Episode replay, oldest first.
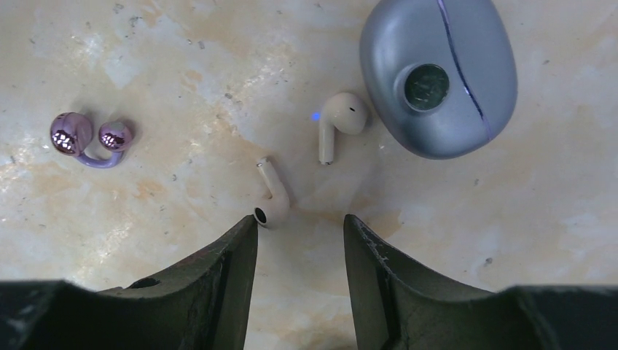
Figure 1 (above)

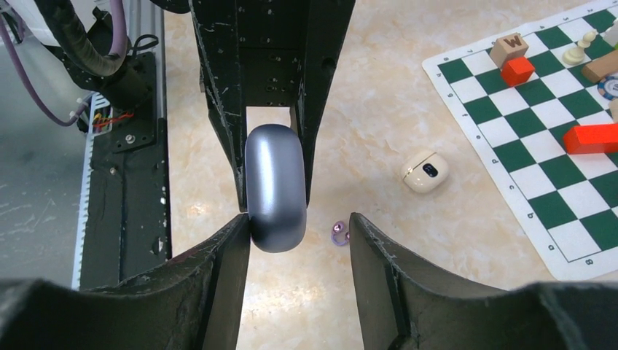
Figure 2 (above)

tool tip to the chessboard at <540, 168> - 14.2 inches
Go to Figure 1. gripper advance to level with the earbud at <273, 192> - 0.4 inches
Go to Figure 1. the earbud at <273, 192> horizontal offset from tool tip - 0.5 inches left
